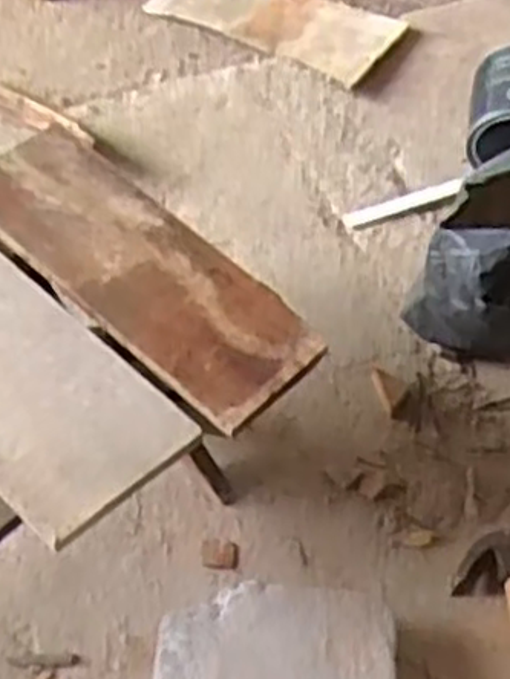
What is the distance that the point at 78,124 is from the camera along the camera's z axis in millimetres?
1286

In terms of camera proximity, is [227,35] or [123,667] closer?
[123,667]

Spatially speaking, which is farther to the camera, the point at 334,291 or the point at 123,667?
the point at 334,291

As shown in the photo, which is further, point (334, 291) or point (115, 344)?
point (334, 291)

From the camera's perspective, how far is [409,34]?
1403 millimetres

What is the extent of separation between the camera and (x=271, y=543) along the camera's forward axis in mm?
965

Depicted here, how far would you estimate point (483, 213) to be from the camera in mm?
1006

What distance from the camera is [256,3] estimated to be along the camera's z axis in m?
1.46

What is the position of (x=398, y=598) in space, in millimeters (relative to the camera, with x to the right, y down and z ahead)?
(133, 240, 937)

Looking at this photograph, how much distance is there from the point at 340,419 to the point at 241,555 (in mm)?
181

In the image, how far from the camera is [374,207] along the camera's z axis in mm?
1230

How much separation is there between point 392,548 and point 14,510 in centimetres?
38.1

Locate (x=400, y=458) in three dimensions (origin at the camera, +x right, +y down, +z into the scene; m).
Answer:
(0.145, 0.119, 1.024)

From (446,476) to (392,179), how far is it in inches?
15.99

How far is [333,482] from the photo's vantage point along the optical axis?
39.60 inches

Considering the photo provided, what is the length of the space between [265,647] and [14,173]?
470 millimetres

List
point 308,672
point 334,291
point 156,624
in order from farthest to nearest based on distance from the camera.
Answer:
point 334,291
point 156,624
point 308,672

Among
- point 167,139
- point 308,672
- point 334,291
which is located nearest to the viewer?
point 308,672

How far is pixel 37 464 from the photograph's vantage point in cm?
77.1

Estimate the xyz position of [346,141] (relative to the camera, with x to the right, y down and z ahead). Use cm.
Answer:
(11.2, -23.7, 128.7)

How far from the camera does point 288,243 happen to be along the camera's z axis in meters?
1.19

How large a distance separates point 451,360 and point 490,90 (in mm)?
344

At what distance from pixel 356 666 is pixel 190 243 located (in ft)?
1.25
